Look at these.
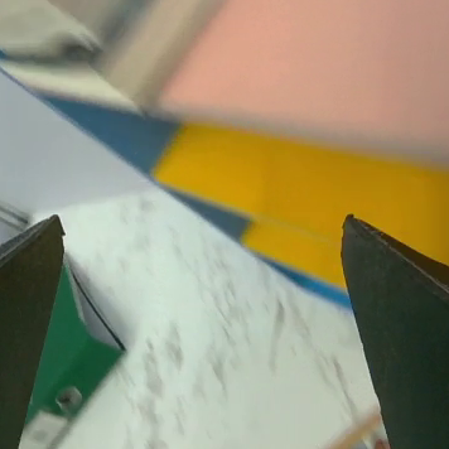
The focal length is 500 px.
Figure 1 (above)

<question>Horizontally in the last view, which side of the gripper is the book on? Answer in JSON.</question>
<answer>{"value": "left"}</answer>
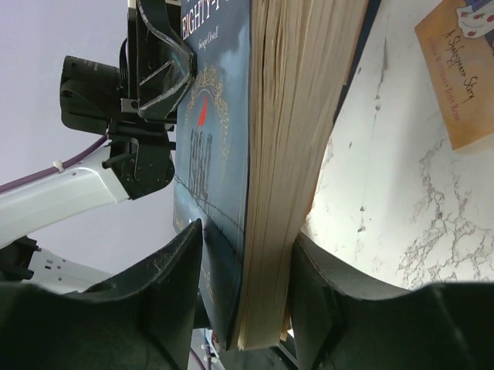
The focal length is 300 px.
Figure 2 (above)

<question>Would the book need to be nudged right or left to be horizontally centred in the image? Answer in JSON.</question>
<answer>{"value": "left"}</answer>
